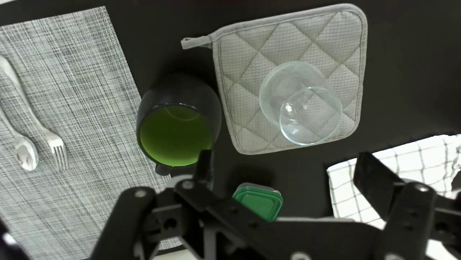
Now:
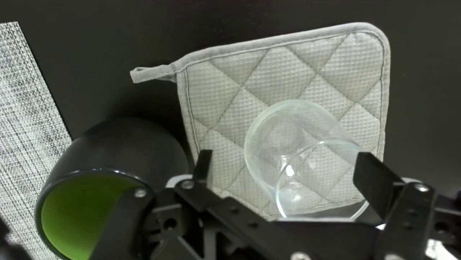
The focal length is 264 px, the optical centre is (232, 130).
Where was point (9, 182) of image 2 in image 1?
[95, 119]
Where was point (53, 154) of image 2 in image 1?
[125, 100]
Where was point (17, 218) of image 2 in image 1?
[99, 145]
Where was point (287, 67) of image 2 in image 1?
[291, 37]
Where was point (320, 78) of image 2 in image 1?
[315, 45]
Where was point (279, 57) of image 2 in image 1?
[285, 30]
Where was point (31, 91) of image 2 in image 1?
[113, 54]
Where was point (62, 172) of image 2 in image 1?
[153, 105]
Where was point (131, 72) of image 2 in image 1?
[181, 41]
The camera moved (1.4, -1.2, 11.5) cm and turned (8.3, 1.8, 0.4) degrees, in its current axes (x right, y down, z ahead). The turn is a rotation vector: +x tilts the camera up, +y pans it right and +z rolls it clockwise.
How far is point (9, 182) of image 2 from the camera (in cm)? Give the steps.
Same point in image 1: (95, 119)
Lens distortion: small
With the camera's turn undone = (95, 119) rotated by (-8.3, -1.8, -0.4) degrees = (84, 159)
Parallax in x = 84 - 9 = 75 px
Pixels from centre = 84 - 232 = -148 px
Depth = (focal length × move right - pixels from centre × move ahead) / parallax = (264 × 1.4 - (-148) × 11.5) / 75 = (369.6 - (-1702)) / 75 = 2071.6 / 75 = 27.6 cm
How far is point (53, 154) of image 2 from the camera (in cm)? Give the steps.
Same point in image 1: (125, 100)
Lens distortion: small
With the camera's turn undone = (125, 100) rotated by (-8.3, -1.8, -0.4) degrees = (116, 139)
Parallax in x = 116 - 53 = 63 px
Pixels from centre = 116 - 232 = -116 px
Depth = (focal length × move right - pixels from centre × move ahead) / parallax = (264 × 1.4 - (-116) × 11.5) / 63 = (369.6 - (-1334)) / 63 = 1703.6 / 63 = 27.0 cm
